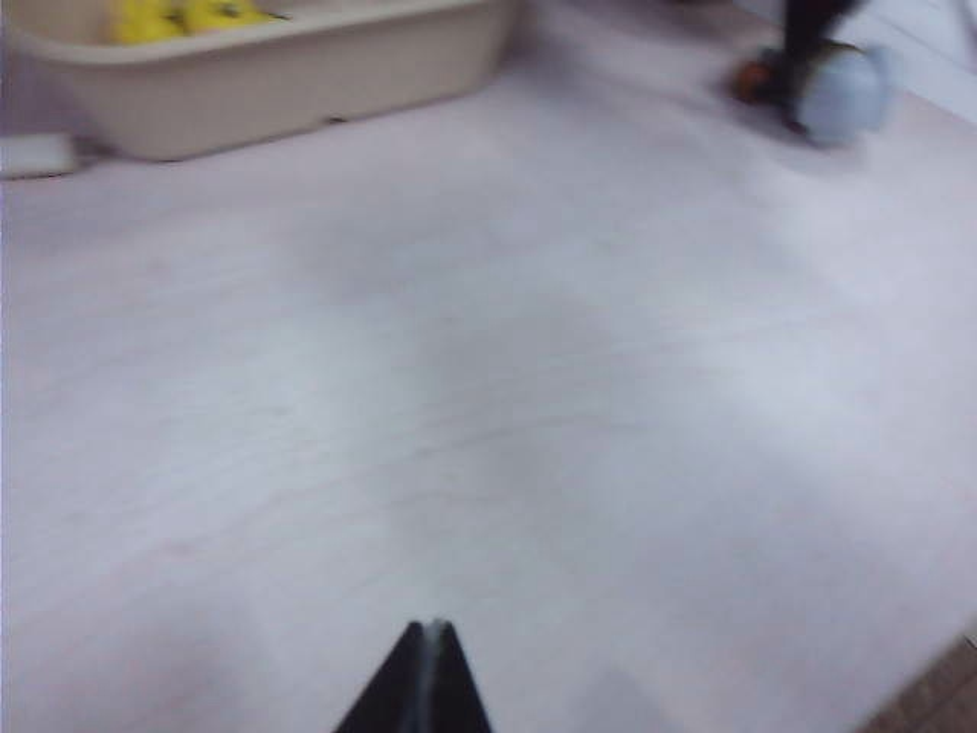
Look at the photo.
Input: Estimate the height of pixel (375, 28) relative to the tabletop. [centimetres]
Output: 3.6
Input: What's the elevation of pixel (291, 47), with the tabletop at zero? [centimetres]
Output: 3.7
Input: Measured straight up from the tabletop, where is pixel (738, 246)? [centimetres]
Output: 0.0
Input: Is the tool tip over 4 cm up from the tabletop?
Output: yes
